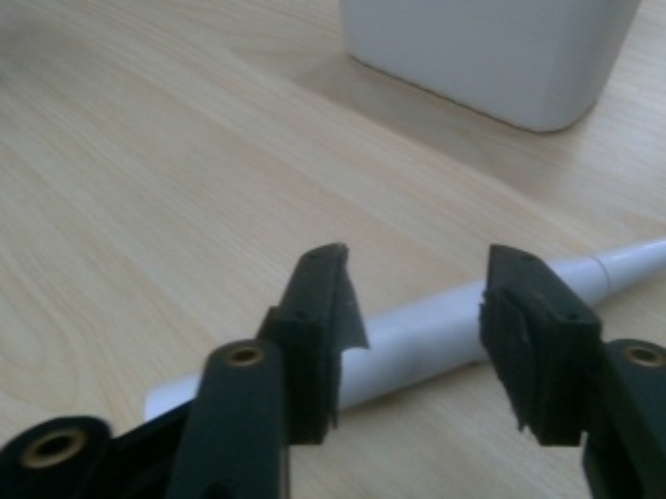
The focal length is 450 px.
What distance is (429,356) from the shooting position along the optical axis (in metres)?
0.138

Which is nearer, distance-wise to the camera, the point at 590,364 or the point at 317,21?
the point at 590,364

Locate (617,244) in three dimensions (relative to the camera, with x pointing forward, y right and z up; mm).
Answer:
(171, 114, 2)

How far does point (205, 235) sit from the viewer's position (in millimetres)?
201

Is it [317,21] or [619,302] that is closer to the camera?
[619,302]

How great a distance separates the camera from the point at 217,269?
189 mm

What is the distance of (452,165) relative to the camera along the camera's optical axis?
20.7cm

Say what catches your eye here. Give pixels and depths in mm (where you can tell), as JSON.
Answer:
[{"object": "white electric toothbrush", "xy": [475, 317]}, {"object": "table", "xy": [90, 208], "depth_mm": 220}]

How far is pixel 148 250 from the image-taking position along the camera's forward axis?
0.200 m

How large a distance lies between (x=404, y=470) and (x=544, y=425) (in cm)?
7.5

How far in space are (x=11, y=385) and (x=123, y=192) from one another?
9.4cm

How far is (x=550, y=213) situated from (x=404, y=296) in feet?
0.243

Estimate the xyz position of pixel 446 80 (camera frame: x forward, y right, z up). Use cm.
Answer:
(22.4, 5.7, 8.6)

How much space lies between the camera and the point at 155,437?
66 mm

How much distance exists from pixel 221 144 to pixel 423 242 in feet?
0.391

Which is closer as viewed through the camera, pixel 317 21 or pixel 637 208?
pixel 637 208

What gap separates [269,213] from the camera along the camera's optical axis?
8.03 inches

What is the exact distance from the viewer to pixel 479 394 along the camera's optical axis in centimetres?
14.5
